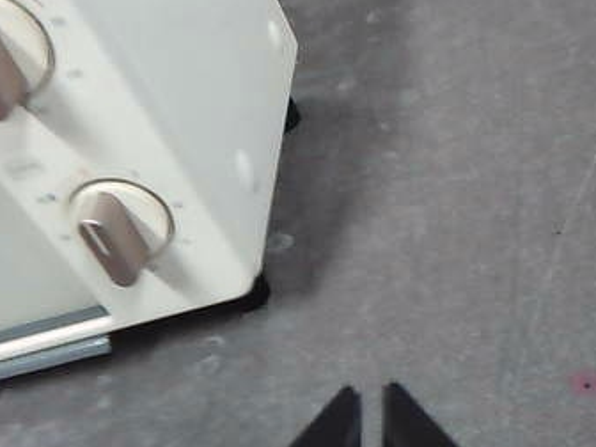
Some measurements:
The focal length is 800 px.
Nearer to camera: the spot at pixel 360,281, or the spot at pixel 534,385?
the spot at pixel 534,385

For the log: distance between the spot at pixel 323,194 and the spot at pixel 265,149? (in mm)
~51 mm

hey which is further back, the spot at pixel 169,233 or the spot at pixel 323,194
the spot at pixel 323,194

